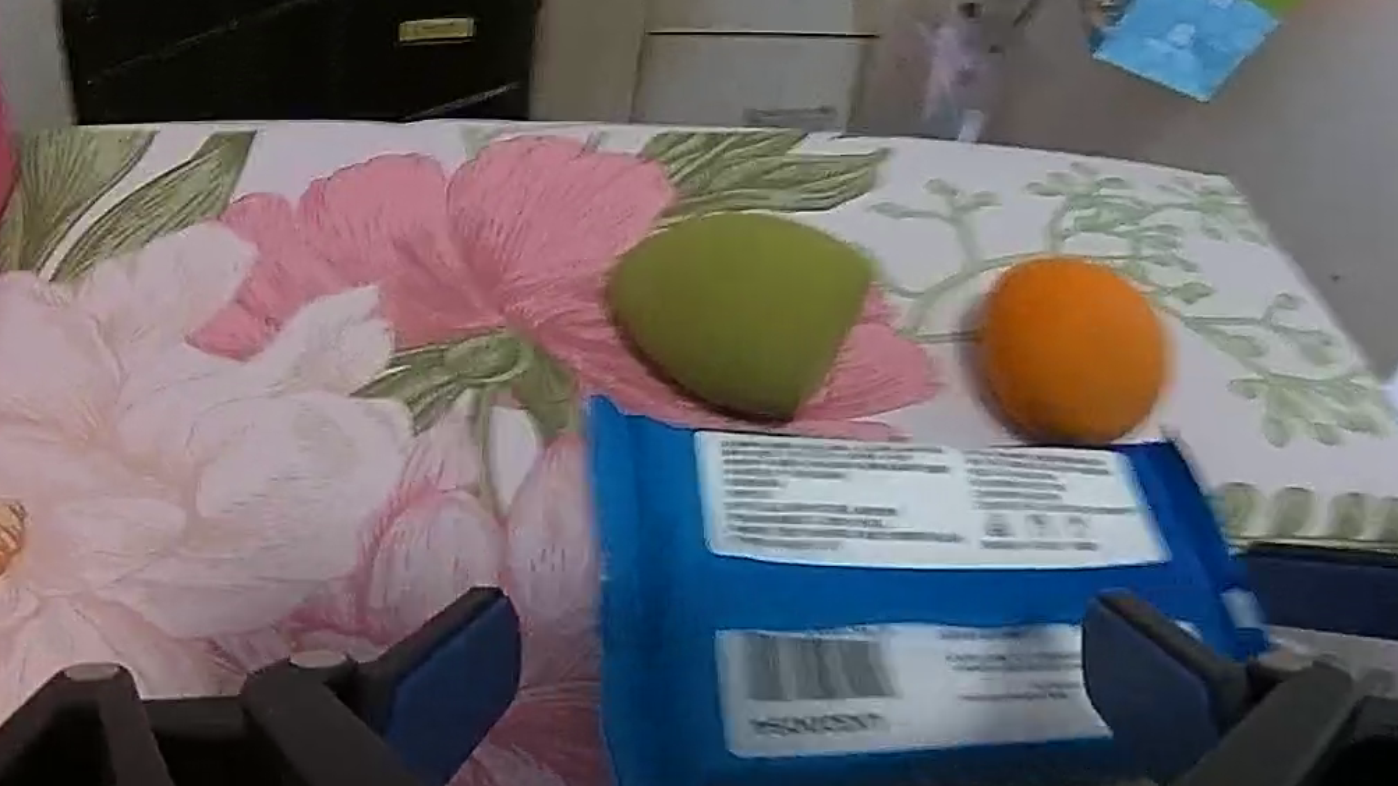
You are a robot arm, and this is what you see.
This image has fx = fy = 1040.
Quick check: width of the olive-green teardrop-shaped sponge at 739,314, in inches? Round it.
Around 2 in across.

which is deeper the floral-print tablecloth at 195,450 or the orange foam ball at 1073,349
The orange foam ball is further away.

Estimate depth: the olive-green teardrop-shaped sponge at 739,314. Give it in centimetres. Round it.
It's roughly 20 cm from the lens.

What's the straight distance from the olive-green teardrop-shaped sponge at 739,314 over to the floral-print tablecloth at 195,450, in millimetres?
Straight line: 110 mm.

